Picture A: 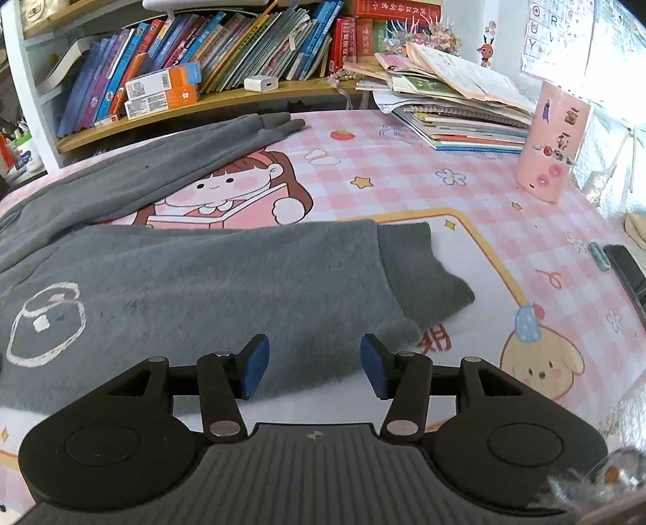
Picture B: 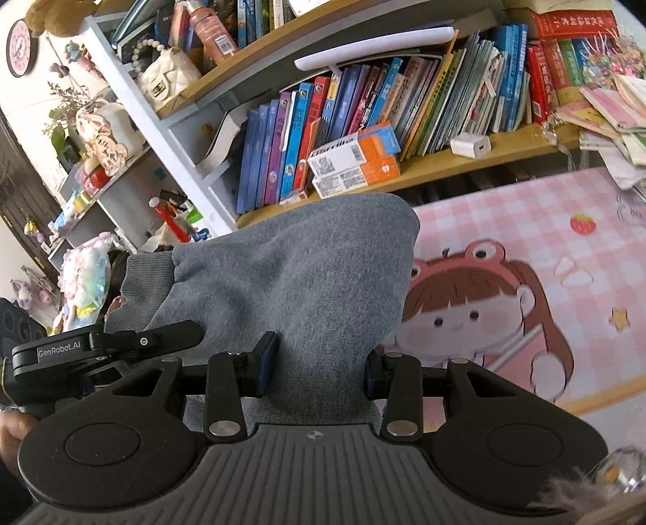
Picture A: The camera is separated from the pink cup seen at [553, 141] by 265 mm.
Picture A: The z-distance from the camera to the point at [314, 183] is 329 mm.
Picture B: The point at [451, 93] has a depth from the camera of 372 mm.
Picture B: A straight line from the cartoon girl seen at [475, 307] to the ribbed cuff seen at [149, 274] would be 285 mm long.
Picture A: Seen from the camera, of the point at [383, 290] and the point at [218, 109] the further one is the point at [218, 109].
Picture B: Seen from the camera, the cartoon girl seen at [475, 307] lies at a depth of 261 mm.
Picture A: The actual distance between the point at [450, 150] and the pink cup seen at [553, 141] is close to 165 mm.
